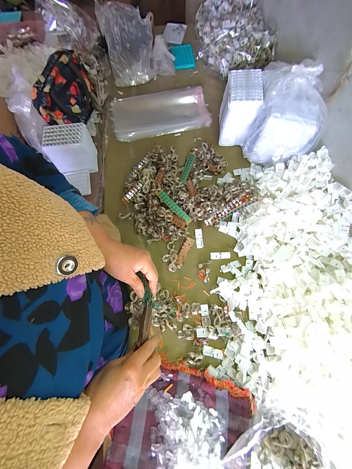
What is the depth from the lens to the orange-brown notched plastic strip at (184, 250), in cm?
51.3
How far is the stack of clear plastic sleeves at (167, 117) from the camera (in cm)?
65.0
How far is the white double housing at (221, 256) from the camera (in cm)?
51.4
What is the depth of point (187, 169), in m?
0.582
